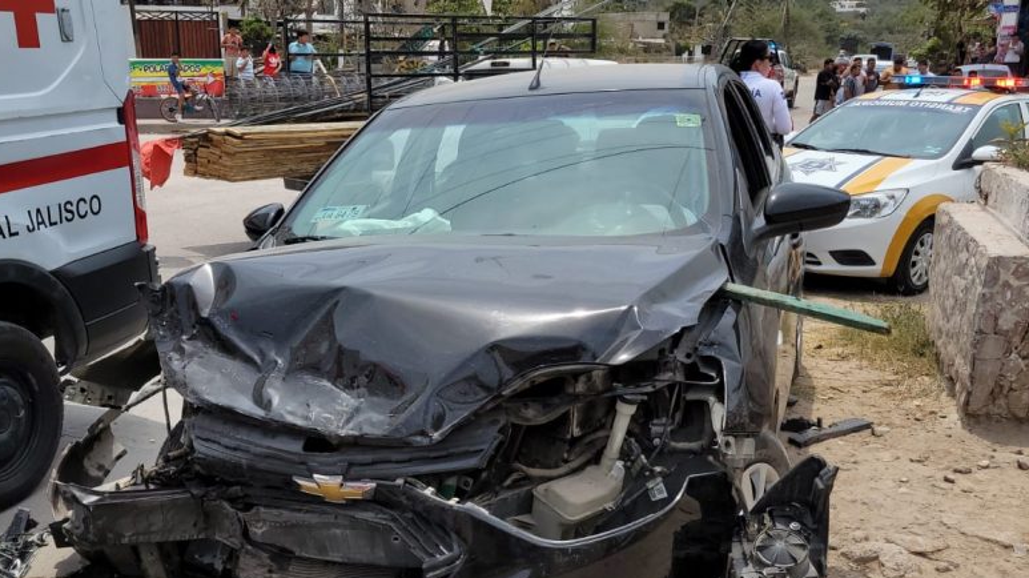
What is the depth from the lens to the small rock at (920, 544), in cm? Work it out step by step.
Opposite edges: (893, 540), (947, 547)
Real size across the view ≈ 21.4 cm
Size in pixels = sqrt((947 - 893)^2 + (547 - 540)^2) = 54 px
Focal length ≈ 1080 px
Distance from the camera = focal length * real size / size in pixels = 1080 * 21.4 / 54 = 428.0 cm
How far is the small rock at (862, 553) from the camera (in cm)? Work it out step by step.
Opposite edges: (840, 554), (880, 550)
Real size across the view ≈ 15.6 cm
Size in pixels = sqrt((880 - 840)^2 + (554 - 550)^2) = 40 px
Distance from the camera = focal length * real size / size in pixels = 1080 * 15.6 / 40 = 421.2 cm
